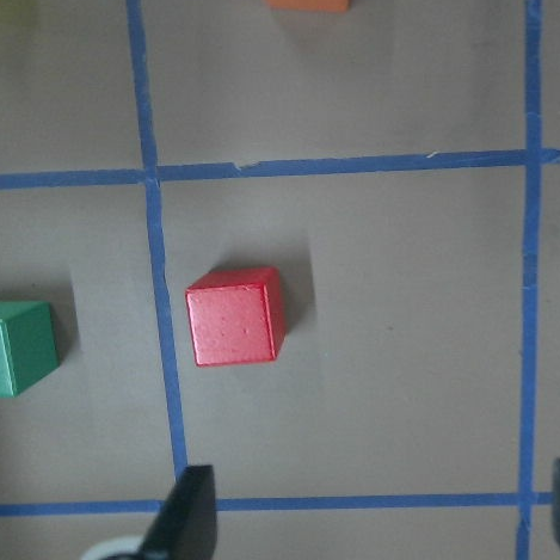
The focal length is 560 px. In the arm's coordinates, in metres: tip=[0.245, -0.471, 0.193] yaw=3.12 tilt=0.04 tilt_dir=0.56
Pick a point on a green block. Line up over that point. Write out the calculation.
Green block: pixel (4, 338)
Where the gripper would land: (367, 316)
Error right in the image ~ -0.219 m
Error up in the image ~ 0.001 m
Image right, in the arm's axes = (cos(yaw), sin(yaw)) = (cos(3.12), sin(3.12)) = (-1.000, 0.022)
Image up, in the arm's axes = (-sin(yaw), cos(yaw)) = (-0.022, -1.000)
Move = error right * image right + error up * image up = -0.219 * (-1.000, 0.022) + 0.001 * (-0.022, -1.000) = (0.219, -0.006) m
Target = tip + move = (0.245, -0.471) + (0.219, -0.006) = (0.464, -0.477) m
Length of the move = sqrt(0.219**2 + (-0.006)**2) = 0.219 m
Lined up already (within 0.02 m)? 0.219 >= 0.02, so no
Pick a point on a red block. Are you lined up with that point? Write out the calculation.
Red block: pixel (234, 306)
Where the gripper would land: (367, 316)
Error right in the image ~ -0.078 m
Error up in the image ~ 0.018 m
Image right, in the arm's axes = (cos(yaw), sin(yaw)) = (cos(3.12), sin(3.12)) = (-1.000, 0.022)
Image up, in the arm's axes = (-sin(yaw), cos(yaw)) = (-0.022, -1.000)
Move = error right * image right + error up * image up = -0.078 * (-1.000, 0.022) + 0.018 * (-0.022, -1.000) = (0.078, -0.020) m
Target = tip + move = (0.245, -0.471) + (0.078, -0.020) = (0.323, -0.491) m
Length of the move = sqrt(0.078**2 + (-0.020)**2) = 0.081 m
Lined up (within 0.02 m)? 0.081 >= 0.02, so no
